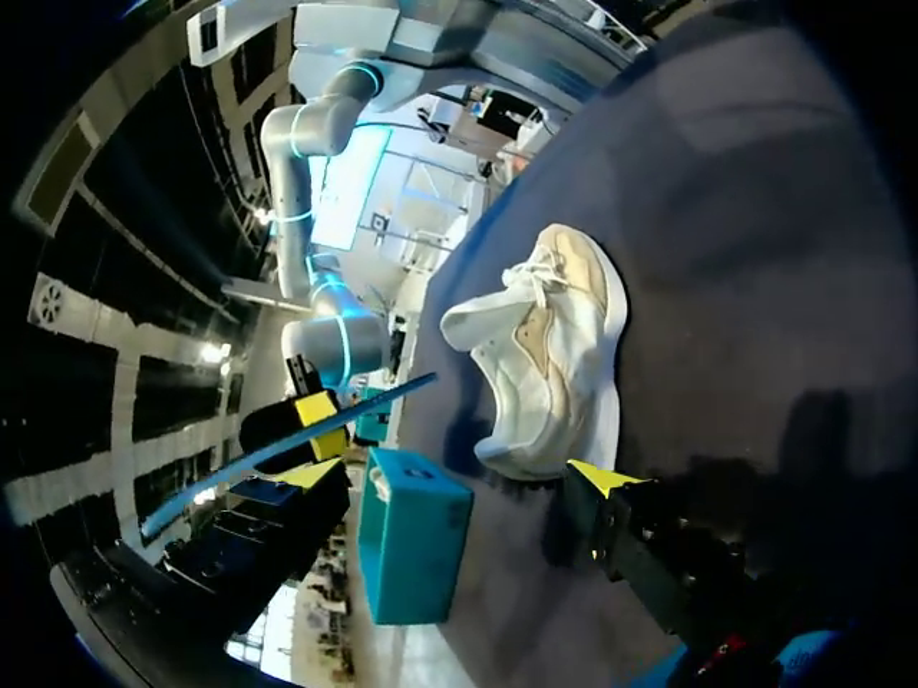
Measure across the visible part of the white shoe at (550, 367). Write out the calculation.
True size ~ 13.2 cm
Endpoints: (489, 294), (590, 414)
Apparent size = sqrt((590 - 489)**2 + (414 - 294)**2) = 157 px
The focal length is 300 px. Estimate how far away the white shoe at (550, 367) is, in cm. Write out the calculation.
Distance = focal length * true size / apparent size = 300 * 13.2 / 157 = 25.2 cm
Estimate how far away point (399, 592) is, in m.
0.391
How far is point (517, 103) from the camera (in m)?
1.808
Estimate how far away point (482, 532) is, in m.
0.407
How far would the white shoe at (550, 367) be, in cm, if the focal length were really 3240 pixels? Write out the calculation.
Distance = focal length * true size / apparent size = 3240 * 13.2 / 157 = 272.4 cm
